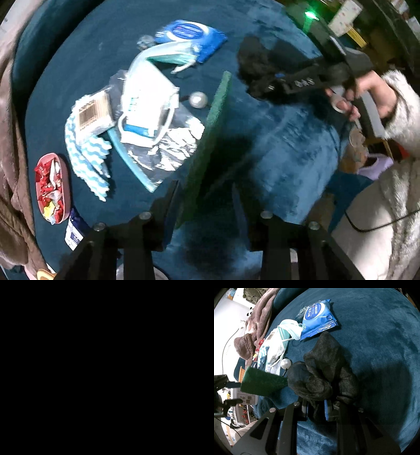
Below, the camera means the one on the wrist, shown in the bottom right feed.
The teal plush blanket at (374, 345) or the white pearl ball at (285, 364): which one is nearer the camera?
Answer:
teal plush blanket
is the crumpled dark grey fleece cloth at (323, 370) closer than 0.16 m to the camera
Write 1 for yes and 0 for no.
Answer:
1
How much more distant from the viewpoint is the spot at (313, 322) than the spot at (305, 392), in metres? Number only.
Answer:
0.030
